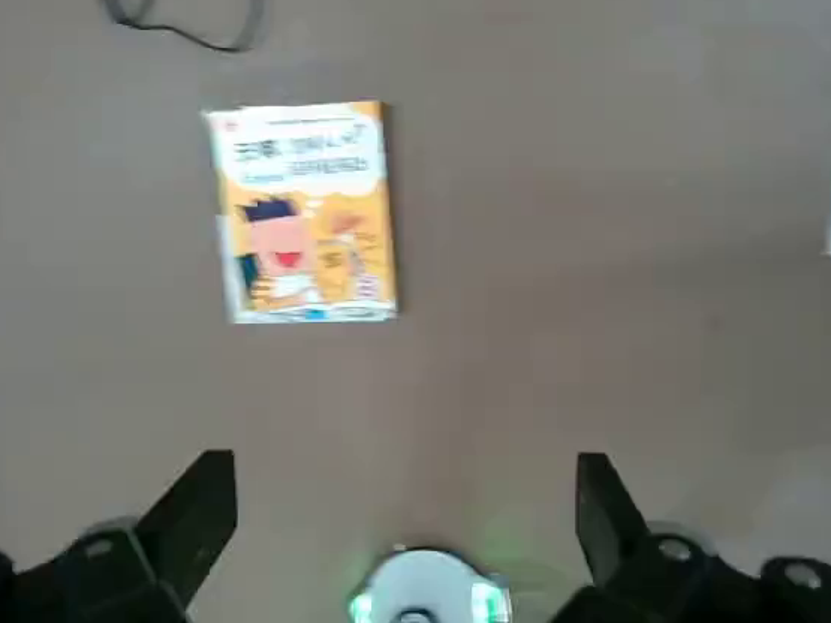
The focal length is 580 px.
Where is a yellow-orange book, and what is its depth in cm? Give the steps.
Position in the image: (304, 213)
Edges: (294, 107), (312, 320)
Apparent size = √((312 − 294)² + (320 − 107)²) = 214 px
True size ≈ 23.2 cm
Distance = focal length × true size / apparent size = 580 × 23.2 / 214 = 62.9 cm
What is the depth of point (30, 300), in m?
0.685
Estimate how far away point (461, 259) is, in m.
0.662
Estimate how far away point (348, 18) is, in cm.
60.5
